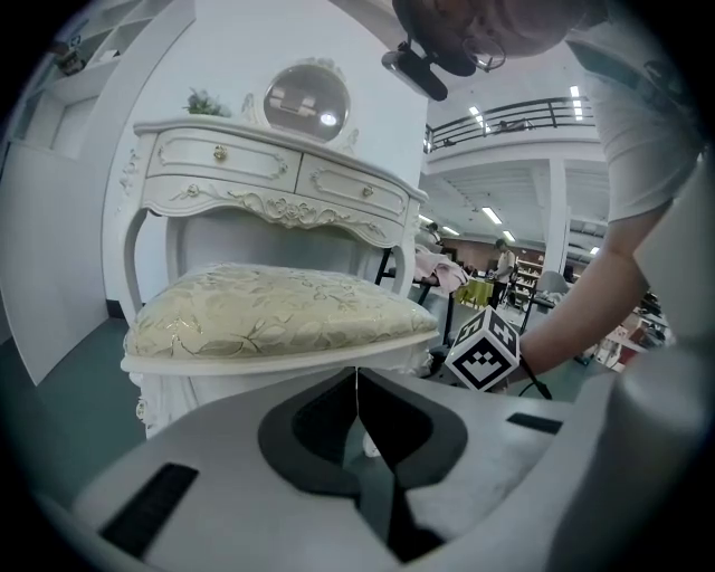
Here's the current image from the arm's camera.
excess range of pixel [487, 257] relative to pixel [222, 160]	4.82m.
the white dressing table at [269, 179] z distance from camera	0.36m.
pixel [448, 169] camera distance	2.62m.
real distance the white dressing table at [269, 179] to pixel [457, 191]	4.70m.
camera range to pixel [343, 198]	0.46m.
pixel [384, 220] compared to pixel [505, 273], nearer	Pixel [384, 220].
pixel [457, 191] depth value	3.56m.
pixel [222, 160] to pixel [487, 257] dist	6.91m.
